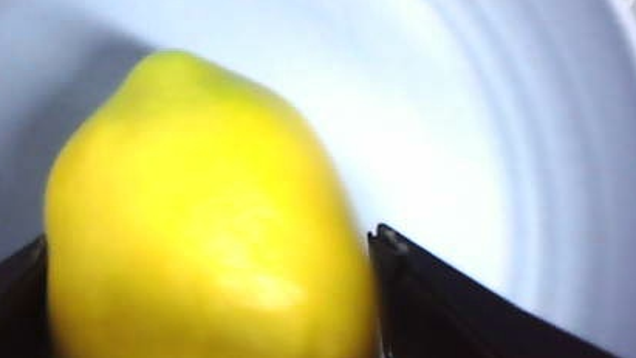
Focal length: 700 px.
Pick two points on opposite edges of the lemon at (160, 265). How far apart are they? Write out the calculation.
Real size ≈ 5.1 cm
Opposite edges: (47, 265), (370, 265)
Size in the image = 370 − 47 = 323 px
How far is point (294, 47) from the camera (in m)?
0.180
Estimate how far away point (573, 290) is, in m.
0.170
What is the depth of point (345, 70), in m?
0.181
